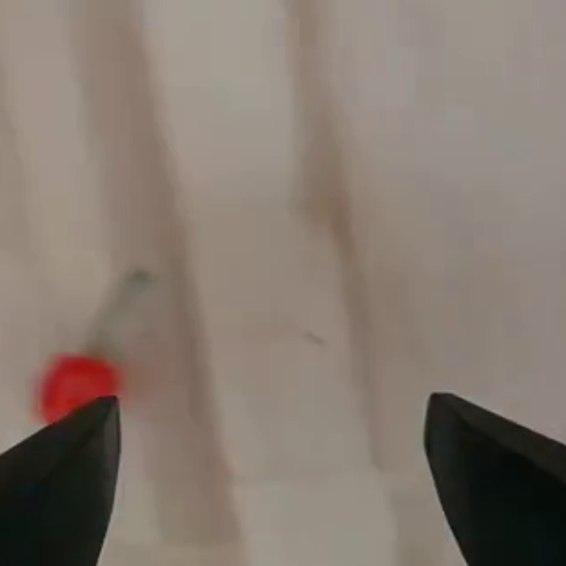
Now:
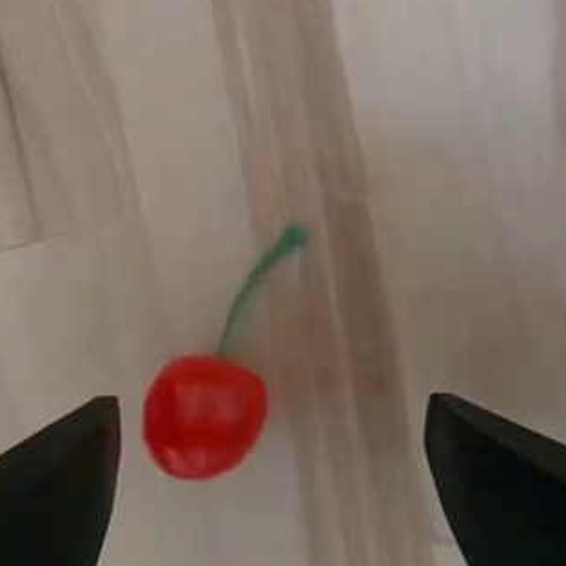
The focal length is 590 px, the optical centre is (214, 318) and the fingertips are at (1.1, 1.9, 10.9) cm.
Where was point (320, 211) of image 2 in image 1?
[161, 262]
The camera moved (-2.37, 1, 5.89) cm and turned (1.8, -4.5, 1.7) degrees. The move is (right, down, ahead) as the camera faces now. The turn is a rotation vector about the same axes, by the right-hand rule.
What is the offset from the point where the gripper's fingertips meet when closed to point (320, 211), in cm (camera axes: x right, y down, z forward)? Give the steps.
Same point in image 1: (161, 262)
Lens distortion: small
Corrected for the turn = (161, 262) rotated by (-1.8, 4.5, -1.7) degrees = (206, 282)
Parallax in x = 206 - 320 = -114 px
Pixels from centre = 206 - 214 = -8 px
Depth = (focal length × move right - pixels from centre × move ahead) / parallax = (590 × (-2.37) - (-8) × 5.89) / (-114) = (-1398.3 - (-47.12)) / (-114) = -1351.18 / (-114) = 11.9 cm
Right of the camera = (x - centre x) × depth / focal length = (320 - 214) × 11.9 / 590 = 2.1 cm
Down from the camera = (y - centre y) × depth / focal length = (211 - 318) × 11.9 / 590 = -2.2 cm
From the fingertips = (right, down, depth) - fingertips = (2.1, -2.2, 11.9) - (1.1, 1.9, 10.9) = (1.0, -4.1, 1.0) cm
If I closed now, would that point be between the fingertips? no
